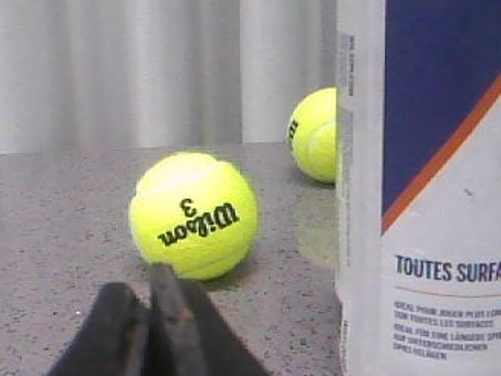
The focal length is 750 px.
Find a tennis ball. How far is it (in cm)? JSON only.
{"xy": [194, 205], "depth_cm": 37.4}
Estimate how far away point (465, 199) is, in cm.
22.8
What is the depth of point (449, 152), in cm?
22.6
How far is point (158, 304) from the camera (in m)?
0.113
